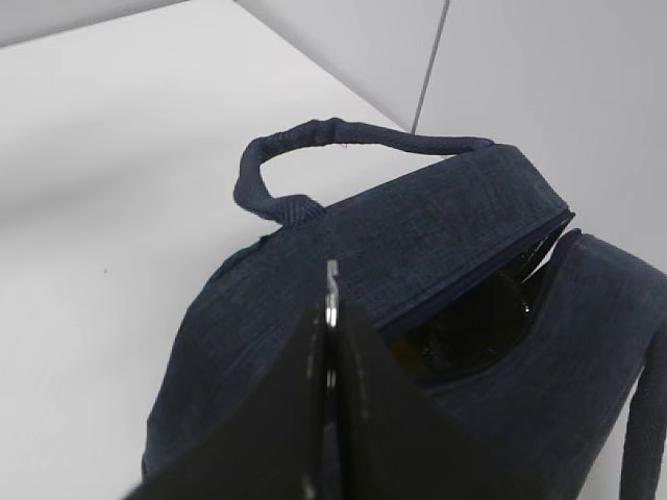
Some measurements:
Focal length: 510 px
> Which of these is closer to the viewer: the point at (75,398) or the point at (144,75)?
The point at (75,398)
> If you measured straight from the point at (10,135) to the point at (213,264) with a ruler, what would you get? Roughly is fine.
0.28 metres
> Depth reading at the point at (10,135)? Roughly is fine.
0.54 metres
